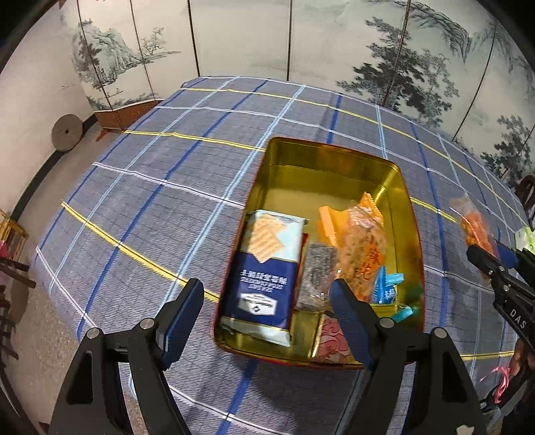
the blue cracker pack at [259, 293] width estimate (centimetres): 5.6
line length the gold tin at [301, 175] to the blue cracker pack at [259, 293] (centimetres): 17.6
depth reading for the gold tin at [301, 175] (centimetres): 27.4
